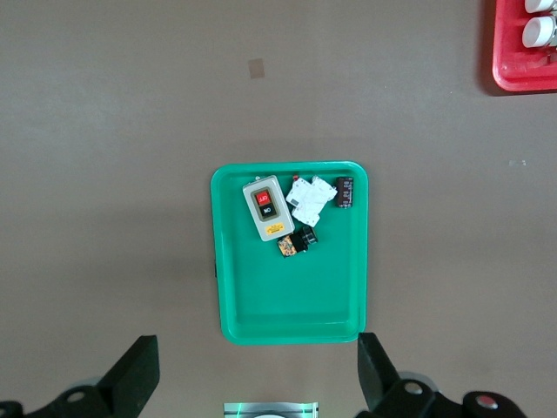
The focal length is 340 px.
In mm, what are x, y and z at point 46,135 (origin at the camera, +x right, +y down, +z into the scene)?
(-400, -132, 570)

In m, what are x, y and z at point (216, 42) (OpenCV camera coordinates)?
(-0.104, -0.274, 0.538)

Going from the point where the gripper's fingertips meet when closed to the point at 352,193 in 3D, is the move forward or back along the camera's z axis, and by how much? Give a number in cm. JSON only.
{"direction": "forward", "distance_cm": 39.8}

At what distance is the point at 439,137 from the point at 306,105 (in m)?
0.23

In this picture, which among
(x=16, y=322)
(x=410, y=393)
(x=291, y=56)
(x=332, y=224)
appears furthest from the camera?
(x=16, y=322)

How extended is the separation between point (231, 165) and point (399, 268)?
0.35 m

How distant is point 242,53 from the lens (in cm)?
54.1

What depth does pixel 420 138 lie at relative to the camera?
566 millimetres

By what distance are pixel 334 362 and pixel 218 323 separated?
0.782 ft

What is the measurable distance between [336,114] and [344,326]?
1.260ft

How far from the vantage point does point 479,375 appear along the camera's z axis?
0.66 meters

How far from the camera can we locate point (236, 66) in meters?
0.55

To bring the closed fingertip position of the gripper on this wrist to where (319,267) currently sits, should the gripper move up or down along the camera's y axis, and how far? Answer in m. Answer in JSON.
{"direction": "down", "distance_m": 0.038}

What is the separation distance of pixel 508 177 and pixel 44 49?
80.3 cm

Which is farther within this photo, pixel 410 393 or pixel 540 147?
pixel 540 147

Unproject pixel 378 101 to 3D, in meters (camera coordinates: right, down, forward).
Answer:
(0.160, -0.184, 0.555)

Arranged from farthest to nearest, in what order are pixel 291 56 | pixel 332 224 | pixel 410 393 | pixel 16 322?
pixel 16 322 > pixel 332 224 > pixel 291 56 > pixel 410 393

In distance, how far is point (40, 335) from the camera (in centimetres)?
65.0

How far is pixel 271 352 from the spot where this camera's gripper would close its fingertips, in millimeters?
532

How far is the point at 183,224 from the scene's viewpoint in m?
0.60

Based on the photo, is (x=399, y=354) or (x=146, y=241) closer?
(x=146, y=241)

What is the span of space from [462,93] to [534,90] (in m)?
0.11

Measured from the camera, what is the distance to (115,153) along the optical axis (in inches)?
22.68

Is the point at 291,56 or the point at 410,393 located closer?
the point at 410,393

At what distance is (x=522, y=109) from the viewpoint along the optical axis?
555 millimetres

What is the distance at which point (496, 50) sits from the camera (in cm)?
52.9

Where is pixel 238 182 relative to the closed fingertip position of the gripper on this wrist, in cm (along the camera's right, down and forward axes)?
(-6.2, -11.4, 41.5)
